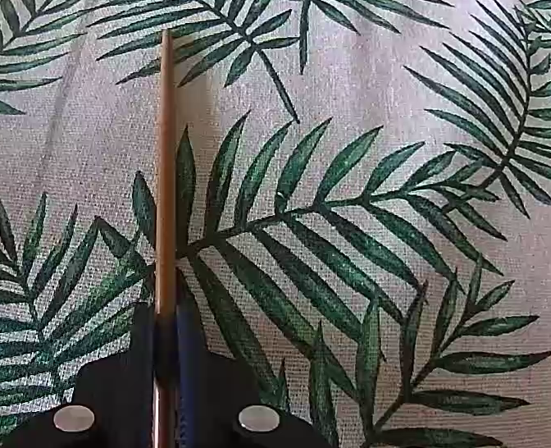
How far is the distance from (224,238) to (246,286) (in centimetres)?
1.5

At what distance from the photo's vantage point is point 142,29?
17.4 centimetres

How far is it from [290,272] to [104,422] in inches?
2.86

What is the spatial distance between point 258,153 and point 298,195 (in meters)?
0.02

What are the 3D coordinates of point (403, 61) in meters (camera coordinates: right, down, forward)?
(0.051, -0.060, 0.182)

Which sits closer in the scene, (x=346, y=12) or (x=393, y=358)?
(x=393, y=358)

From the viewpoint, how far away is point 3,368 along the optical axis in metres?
0.12

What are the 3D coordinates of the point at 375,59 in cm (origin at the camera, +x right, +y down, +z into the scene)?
(3.9, -6.0, 18.0)

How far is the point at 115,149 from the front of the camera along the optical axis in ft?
0.49

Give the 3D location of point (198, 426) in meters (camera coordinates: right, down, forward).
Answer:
(-0.012, 0.034, 0.080)

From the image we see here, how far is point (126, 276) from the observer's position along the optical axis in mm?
132

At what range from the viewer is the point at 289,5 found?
18.8 centimetres

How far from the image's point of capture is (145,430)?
0.08 m

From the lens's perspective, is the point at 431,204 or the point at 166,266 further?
the point at 431,204

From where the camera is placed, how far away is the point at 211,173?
150 mm

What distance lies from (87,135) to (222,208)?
0.165 feet

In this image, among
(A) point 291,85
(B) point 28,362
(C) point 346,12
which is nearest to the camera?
(B) point 28,362

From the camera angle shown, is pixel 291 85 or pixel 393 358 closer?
pixel 393 358

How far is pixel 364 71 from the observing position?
177 mm

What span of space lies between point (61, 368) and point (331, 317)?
0.07m

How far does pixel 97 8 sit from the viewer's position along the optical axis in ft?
0.58

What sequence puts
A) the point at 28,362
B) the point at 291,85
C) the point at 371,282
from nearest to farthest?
the point at 28,362, the point at 371,282, the point at 291,85

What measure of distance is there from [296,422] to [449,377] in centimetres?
6.7
